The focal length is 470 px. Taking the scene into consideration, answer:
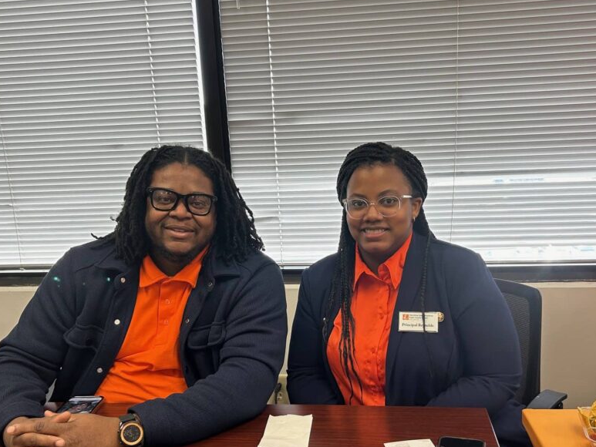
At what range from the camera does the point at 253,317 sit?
1403mm

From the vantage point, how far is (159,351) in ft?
4.78

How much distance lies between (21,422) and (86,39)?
6.69ft

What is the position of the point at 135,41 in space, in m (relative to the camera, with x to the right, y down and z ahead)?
(-0.81, -0.91, 2.46)

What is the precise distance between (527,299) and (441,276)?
1.23ft

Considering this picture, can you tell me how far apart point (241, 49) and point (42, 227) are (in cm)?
146

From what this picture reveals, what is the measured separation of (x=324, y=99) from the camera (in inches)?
93.4

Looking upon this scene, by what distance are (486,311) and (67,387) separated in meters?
1.36

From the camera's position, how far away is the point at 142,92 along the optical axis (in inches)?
98.2

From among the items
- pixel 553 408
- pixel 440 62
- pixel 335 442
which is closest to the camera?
pixel 335 442

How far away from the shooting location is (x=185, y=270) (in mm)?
1551

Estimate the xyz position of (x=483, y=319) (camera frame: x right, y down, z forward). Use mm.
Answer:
(587, 306, 1461)

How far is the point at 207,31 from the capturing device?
7.88ft

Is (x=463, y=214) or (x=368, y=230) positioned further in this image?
(x=463, y=214)

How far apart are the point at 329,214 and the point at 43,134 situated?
157 cm

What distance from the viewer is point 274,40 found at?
2.38 m

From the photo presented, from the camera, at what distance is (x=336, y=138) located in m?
2.38

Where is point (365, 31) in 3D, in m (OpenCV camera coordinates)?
(0.32, -0.90, 2.30)

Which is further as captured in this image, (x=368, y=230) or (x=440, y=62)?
(x=440, y=62)

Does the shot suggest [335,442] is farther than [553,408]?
No

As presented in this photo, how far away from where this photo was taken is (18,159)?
261 centimetres

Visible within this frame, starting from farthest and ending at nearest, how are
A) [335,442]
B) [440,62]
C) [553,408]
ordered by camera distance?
[440,62] > [553,408] > [335,442]

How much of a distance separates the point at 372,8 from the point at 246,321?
5.41 feet
